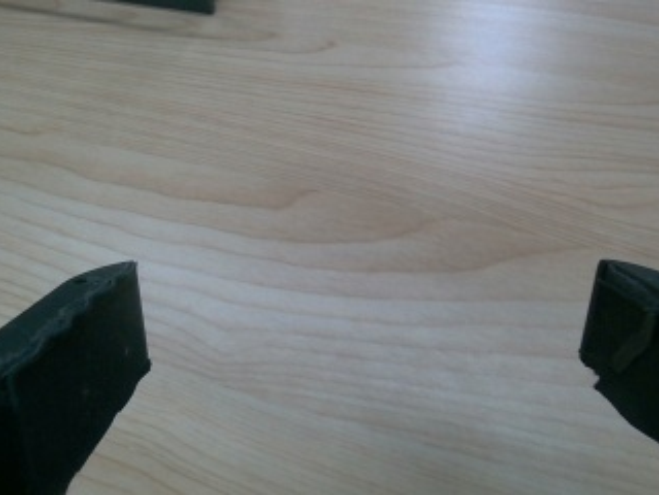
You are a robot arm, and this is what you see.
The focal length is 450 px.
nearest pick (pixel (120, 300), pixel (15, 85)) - pixel (120, 300)
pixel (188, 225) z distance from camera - 182 mm
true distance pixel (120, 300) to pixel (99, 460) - 90 mm
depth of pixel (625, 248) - 172 mm
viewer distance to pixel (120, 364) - 78 mm
